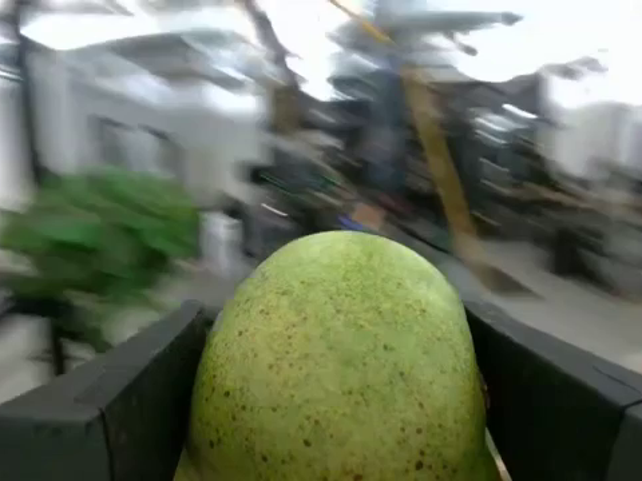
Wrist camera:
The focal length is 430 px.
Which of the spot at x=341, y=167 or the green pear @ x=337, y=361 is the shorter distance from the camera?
the green pear @ x=337, y=361

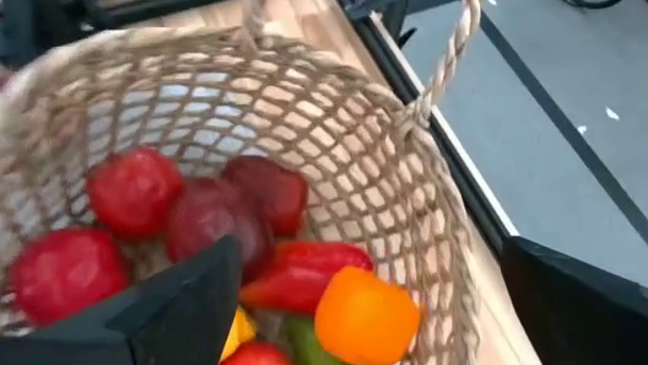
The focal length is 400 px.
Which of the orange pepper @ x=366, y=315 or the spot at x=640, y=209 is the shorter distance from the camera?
the orange pepper @ x=366, y=315

